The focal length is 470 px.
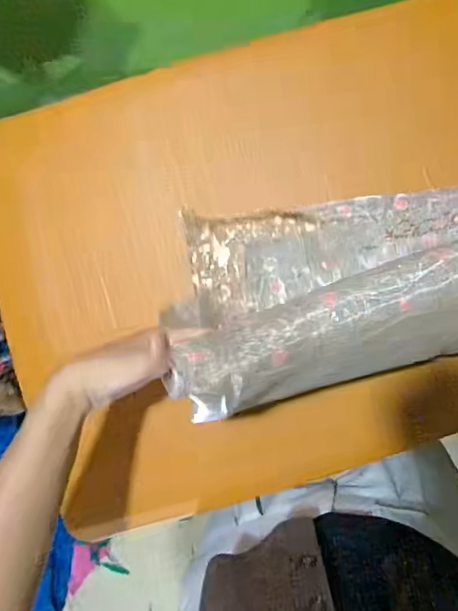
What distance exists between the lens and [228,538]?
0.510 metres

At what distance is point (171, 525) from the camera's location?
127.6cm

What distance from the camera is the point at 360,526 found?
425 mm

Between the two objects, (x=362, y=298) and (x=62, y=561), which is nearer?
(x=362, y=298)

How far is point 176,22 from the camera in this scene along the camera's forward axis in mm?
907

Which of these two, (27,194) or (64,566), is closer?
(27,194)

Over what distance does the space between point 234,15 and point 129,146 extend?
0.544 m

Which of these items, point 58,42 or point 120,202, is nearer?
point 120,202

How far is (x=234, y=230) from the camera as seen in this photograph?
524 millimetres

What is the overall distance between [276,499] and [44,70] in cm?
114.8

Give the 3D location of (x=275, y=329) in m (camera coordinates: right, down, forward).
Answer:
(0.036, 0.015, 0.330)

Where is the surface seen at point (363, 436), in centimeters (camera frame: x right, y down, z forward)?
(15.7, 14.5, 52.5)

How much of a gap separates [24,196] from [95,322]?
15.5 cm

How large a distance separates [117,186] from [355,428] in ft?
1.235

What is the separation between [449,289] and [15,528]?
0.352 meters

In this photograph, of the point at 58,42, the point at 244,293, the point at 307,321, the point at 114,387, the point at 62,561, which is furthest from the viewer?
the point at 62,561

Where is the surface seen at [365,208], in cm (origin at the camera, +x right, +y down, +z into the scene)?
(14.5, -10.3, 46.6)

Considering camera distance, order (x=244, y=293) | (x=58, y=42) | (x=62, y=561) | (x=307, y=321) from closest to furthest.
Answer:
1. (x=307, y=321)
2. (x=244, y=293)
3. (x=58, y=42)
4. (x=62, y=561)

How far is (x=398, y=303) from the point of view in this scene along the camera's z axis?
337 millimetres

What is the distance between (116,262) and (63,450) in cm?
22.5

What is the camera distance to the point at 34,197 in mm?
538

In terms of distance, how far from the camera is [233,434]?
50.8 centimetres

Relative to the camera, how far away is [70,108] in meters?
0.507
